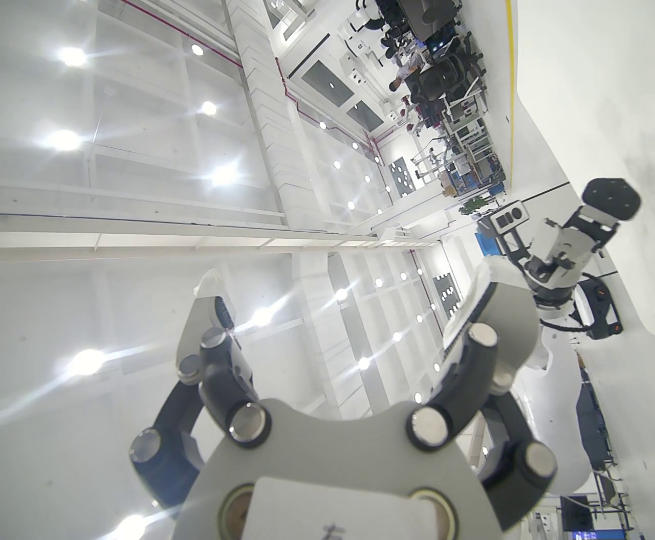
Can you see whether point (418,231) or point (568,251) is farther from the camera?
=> point (418,231)
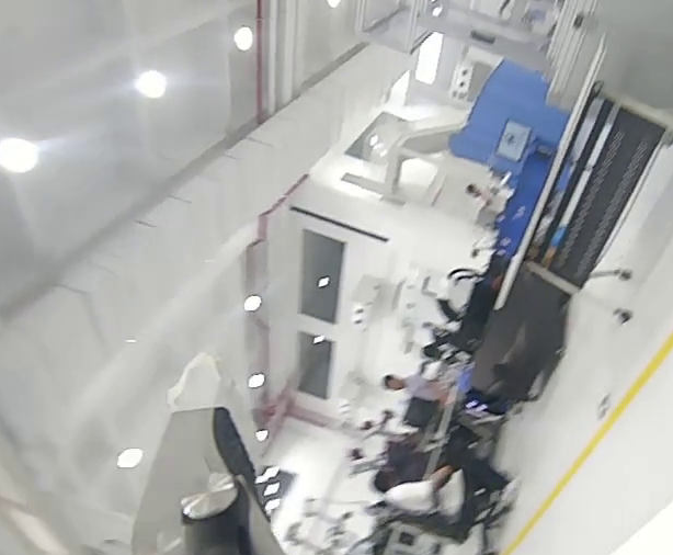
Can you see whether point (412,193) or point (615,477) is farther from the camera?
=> point (412,193)
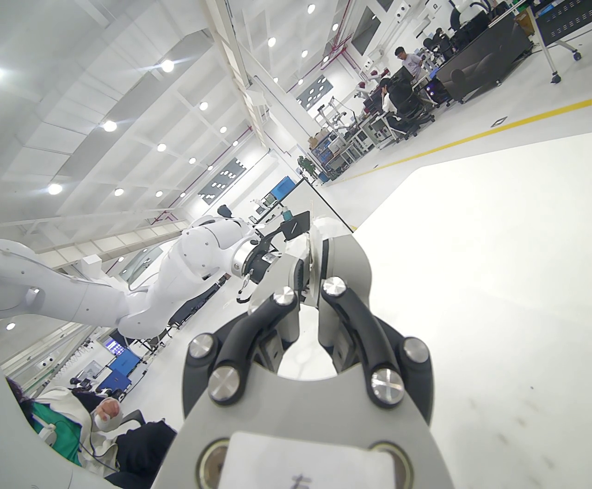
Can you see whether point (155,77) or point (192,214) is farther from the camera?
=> point (192,214)
